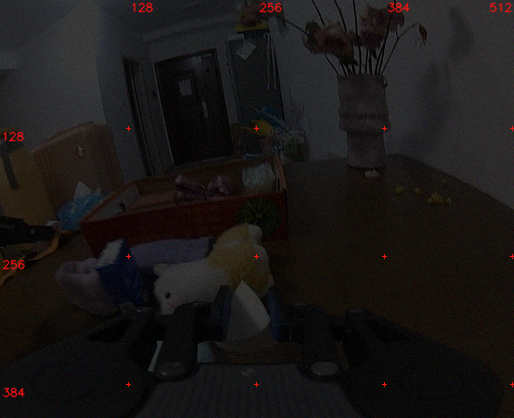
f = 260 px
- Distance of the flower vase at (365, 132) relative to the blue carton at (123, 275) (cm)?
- I'd say 58cm.
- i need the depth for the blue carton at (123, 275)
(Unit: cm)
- Approximately 22cm.
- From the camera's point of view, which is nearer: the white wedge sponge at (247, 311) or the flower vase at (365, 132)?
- The nearer one is the white wedge sponge.
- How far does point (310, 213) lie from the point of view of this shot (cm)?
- Roughly 42cm from the viewpoint.
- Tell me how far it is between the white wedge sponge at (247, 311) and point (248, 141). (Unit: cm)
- My estimate is 314cm.
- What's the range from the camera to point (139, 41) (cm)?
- It's 343cm away.
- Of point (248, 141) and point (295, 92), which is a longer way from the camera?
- That would be point (248, 141).
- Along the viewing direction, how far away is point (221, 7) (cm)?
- It's 325cm away.
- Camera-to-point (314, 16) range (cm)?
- Around 119cm.
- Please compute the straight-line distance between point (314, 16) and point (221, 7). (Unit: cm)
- My estimate is 309cm.
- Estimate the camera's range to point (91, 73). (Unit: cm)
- Its depth is about 218cm.
